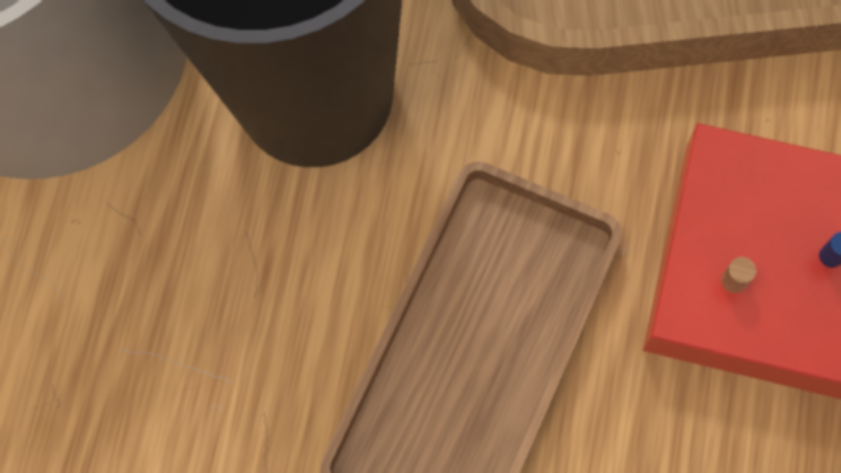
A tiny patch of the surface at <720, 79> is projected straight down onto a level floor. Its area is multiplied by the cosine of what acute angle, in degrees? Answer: 0
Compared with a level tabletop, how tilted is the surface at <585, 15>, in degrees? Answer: 0
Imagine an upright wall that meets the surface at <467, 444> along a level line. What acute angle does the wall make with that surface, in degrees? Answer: 90
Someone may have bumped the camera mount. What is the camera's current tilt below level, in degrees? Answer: 73
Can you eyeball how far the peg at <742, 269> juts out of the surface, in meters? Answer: 0.011
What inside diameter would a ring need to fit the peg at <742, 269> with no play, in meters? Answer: 0.007
